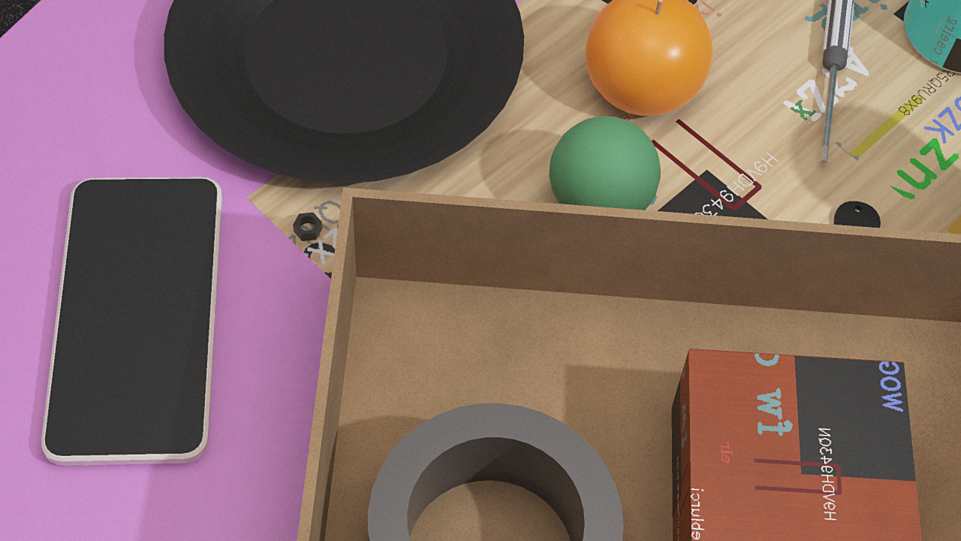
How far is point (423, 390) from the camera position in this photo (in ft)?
2.348

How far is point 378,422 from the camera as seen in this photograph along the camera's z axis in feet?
2.315

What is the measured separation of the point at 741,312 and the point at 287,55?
0.935 feet

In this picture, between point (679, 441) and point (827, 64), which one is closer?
point (679, 441)

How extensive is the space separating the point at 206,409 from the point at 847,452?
29.5 cm

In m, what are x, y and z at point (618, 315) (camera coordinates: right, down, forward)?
(0.069, 0.022, 0.742)

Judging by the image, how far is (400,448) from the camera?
647mm

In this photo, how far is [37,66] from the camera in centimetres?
81.0

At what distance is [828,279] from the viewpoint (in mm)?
722

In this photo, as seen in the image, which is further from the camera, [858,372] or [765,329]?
[765,329]

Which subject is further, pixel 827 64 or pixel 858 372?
pixel 827 64

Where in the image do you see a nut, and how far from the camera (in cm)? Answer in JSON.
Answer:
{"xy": [307, 219], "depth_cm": 76.3}

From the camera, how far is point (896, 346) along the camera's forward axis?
74.1cm

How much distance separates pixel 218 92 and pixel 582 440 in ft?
0.944

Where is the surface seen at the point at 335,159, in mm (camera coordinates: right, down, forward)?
(-75, -58, 771)

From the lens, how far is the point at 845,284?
2.379 ft

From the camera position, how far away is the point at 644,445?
0.706 metres

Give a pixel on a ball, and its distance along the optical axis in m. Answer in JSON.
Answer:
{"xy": [605, 165], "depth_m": 0.728}

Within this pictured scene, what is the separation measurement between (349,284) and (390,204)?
47mm
